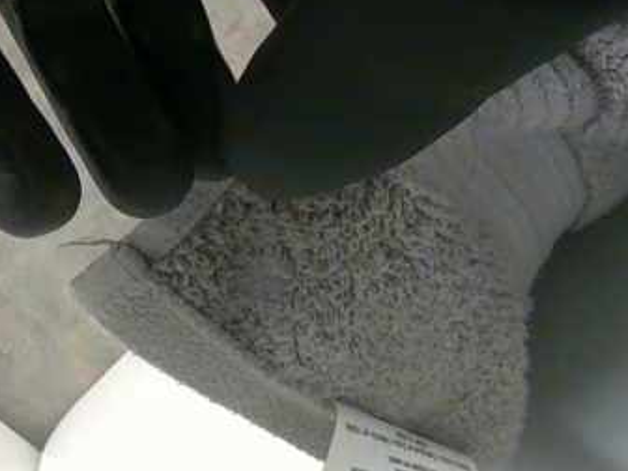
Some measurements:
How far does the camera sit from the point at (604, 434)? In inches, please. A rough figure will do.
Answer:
9
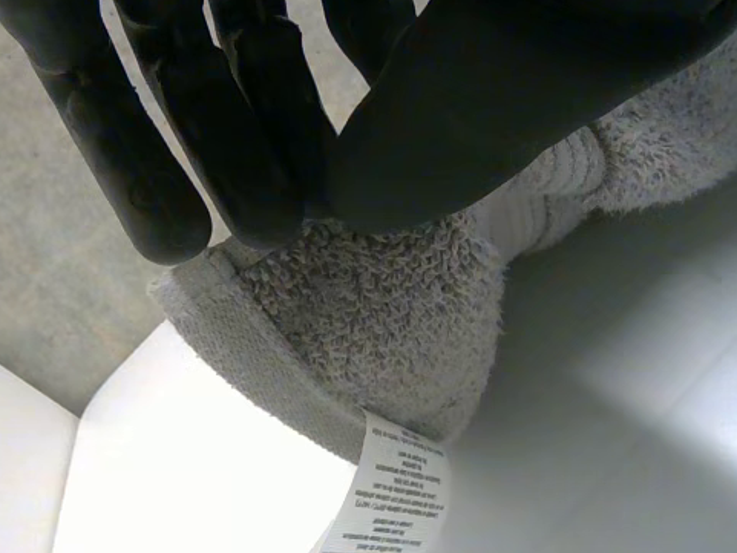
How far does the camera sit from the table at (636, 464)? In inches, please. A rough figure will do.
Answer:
7
